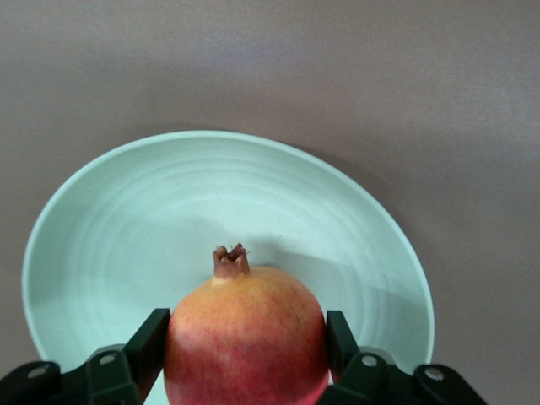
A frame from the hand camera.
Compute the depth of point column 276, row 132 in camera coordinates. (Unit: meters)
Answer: approximately 0.168 m
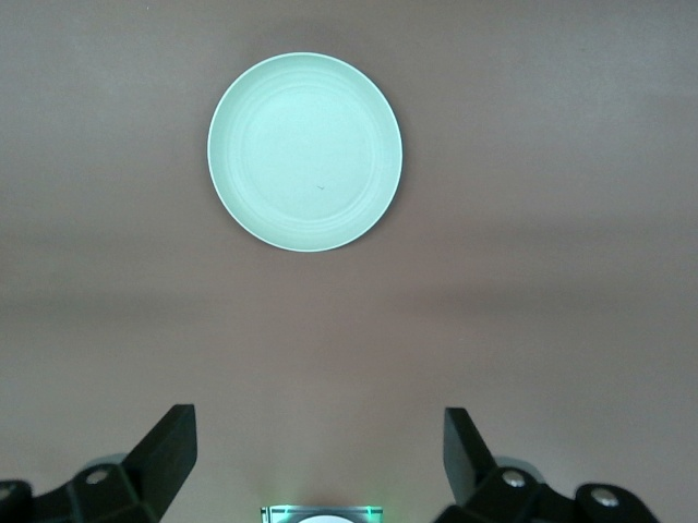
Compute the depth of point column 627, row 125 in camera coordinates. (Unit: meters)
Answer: approximately 0.505 m
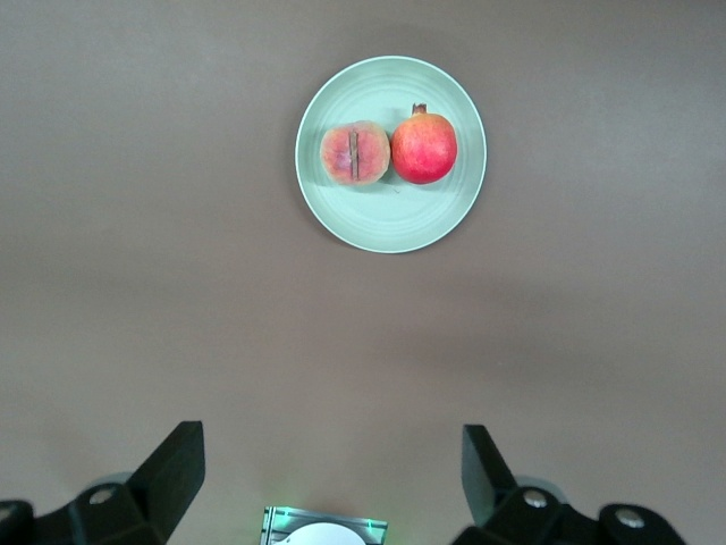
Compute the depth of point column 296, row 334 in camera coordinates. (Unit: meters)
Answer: approximately 0.600 m
